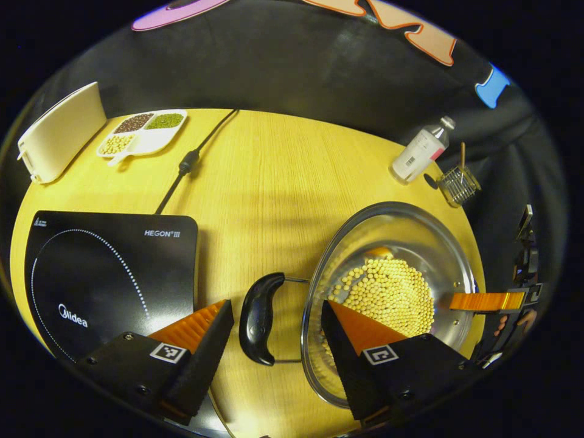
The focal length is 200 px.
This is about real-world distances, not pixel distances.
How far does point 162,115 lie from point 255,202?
0.29 meters

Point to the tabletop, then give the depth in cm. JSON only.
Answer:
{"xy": [266, 176], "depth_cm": 26.7}

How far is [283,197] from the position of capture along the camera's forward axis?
0.26 metres

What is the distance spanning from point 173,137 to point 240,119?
13.9 cm

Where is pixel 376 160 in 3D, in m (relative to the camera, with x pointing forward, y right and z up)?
(0.367, 0.180, 0.139)

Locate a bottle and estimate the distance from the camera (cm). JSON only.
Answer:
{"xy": [421, 151], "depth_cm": 26.4}

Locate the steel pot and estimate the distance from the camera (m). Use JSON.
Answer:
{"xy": [391, 292], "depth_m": 0.209}

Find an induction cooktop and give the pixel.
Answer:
(111, 277)

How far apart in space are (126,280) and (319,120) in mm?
473

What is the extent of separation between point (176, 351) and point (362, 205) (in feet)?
0.96

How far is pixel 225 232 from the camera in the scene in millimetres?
208

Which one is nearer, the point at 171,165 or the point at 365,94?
the point at 171,165

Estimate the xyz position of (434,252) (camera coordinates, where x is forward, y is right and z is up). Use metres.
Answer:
(0.215, 0.201, -0.050)

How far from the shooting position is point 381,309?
0.641ft

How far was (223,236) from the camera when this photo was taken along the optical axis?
0.20 metres

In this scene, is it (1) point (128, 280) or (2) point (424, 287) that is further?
(2) point (424, 287)

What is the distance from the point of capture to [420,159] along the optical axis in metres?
0.28

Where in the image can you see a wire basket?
(457, 184)

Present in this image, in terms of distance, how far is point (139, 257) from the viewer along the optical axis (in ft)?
0.41

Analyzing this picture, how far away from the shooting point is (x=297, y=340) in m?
0.17

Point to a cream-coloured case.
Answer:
(61, 132)

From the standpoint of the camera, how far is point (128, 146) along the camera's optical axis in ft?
0.70
